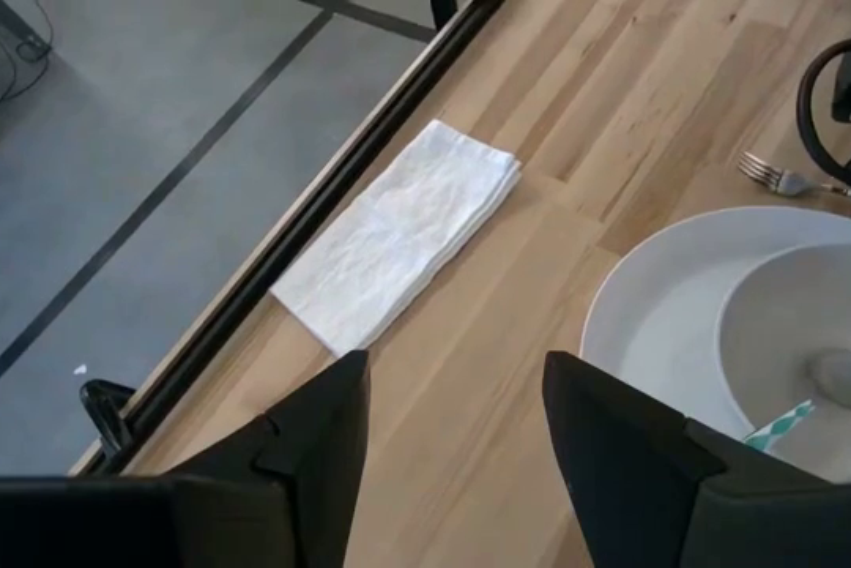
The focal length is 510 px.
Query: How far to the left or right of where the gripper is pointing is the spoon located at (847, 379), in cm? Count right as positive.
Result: +25.7
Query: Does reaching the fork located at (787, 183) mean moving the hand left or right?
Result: right
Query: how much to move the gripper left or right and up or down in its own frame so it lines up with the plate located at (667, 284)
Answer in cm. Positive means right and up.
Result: [+18.1, -7.7]
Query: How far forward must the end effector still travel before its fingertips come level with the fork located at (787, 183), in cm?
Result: 32.2
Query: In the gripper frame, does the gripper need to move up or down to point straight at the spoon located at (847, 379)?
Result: down
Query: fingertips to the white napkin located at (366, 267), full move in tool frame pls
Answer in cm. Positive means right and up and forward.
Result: [-6.1, -8.4, +34.5]
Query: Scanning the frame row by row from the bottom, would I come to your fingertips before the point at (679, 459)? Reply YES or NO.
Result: NO
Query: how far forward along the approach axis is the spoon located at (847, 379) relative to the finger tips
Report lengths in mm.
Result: 184
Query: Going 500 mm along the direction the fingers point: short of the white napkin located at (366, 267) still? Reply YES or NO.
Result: NO
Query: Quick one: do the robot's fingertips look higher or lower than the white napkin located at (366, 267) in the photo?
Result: lower
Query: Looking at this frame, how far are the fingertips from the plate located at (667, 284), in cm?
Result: 34.2
